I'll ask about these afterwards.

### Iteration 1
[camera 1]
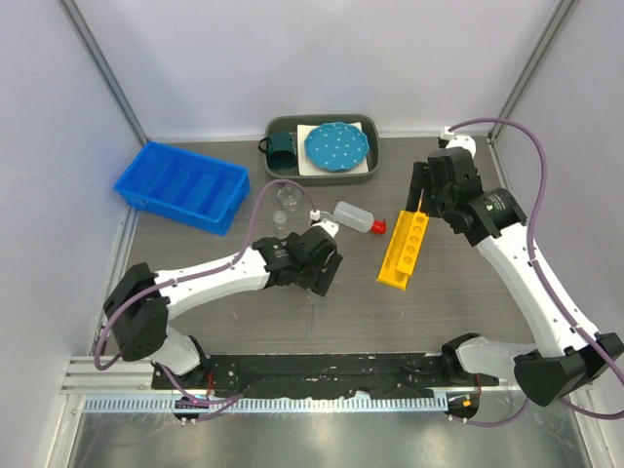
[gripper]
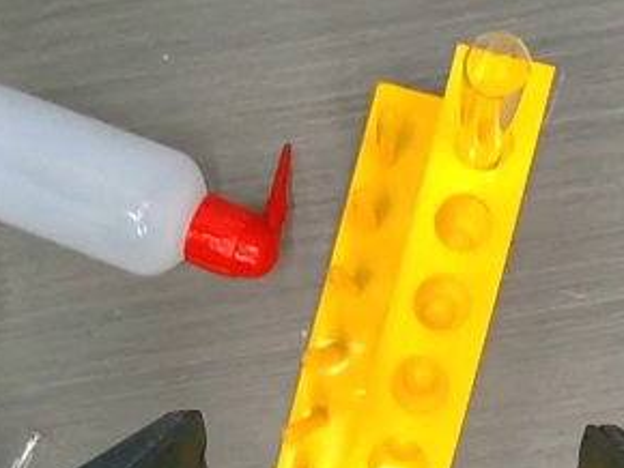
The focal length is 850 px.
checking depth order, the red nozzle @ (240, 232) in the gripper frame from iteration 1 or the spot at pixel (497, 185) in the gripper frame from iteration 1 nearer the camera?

That's the spot at pixel (497, 185) in the gripper frame from iteration 1.


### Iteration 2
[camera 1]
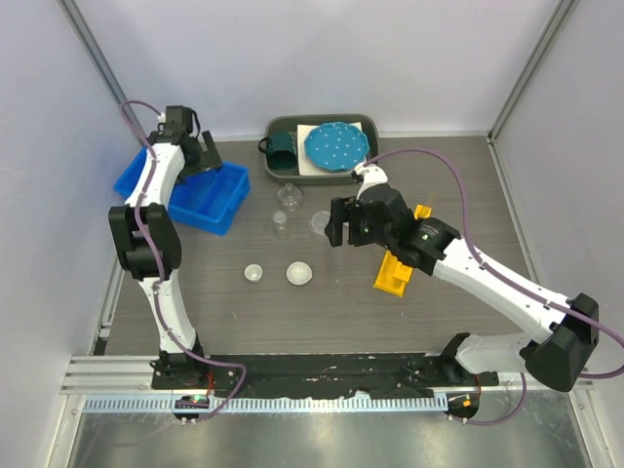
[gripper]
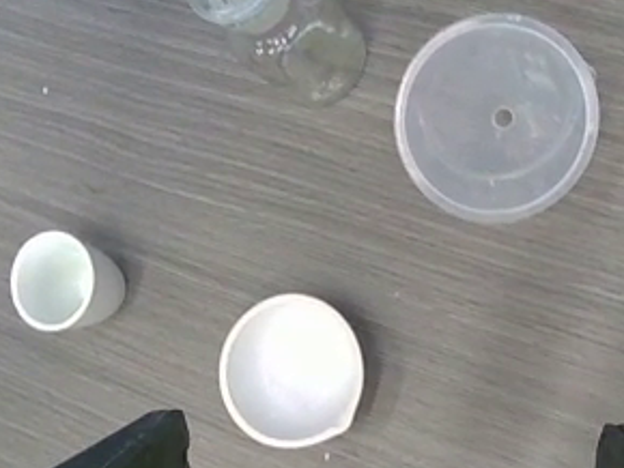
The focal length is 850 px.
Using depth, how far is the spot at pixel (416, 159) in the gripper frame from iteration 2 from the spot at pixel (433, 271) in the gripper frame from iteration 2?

Estimated: 9.9 centimetres.

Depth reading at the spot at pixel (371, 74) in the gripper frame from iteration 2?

That's 39.2 centimetres.

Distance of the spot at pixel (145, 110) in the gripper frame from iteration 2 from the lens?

It's 43.4 centimetres away.

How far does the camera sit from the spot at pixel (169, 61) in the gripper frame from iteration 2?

It's about 43.4 centimetres away.

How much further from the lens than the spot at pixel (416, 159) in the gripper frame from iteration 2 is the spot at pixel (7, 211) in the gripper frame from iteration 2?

About 18.1 centimetres further away.

